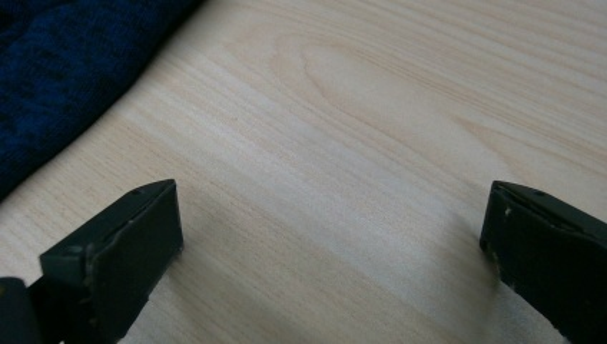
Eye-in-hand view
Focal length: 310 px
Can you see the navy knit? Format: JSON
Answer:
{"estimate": true}
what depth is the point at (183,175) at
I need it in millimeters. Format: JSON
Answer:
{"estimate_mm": 110}
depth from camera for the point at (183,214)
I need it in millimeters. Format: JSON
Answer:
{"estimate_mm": 104}
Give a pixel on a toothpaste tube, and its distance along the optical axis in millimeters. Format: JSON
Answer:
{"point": null, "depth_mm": null}
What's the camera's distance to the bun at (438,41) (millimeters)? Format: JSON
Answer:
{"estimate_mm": null}
